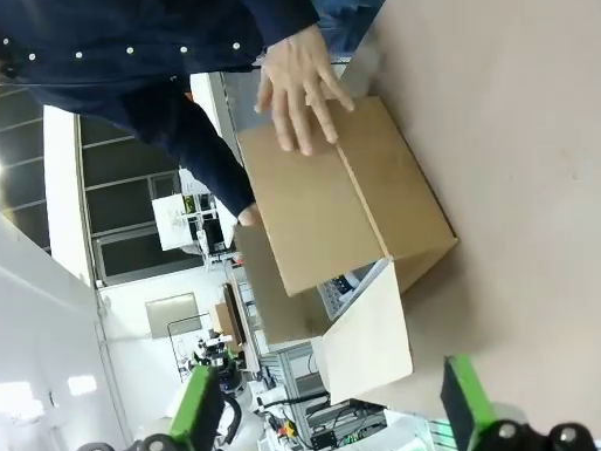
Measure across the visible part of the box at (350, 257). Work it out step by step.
Real size ≈ 30.7 cm
Endpoints: (314, 148), (391, 381)
Apparent size = √((391 − 314)² + (381 − 148)²) = 245 px
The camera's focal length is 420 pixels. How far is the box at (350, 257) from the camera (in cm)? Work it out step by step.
Depth = focal length × real size / apparent size = 420 × 30.7 / 245 = 52.6 cm
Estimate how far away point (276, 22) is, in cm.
46.8
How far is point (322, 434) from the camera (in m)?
2.208
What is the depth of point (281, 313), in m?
0.759
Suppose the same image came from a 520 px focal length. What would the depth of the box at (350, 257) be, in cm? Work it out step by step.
Depth = focal length × real size / apparent size = 520 × 30.7 / 245 = 65.2 cm
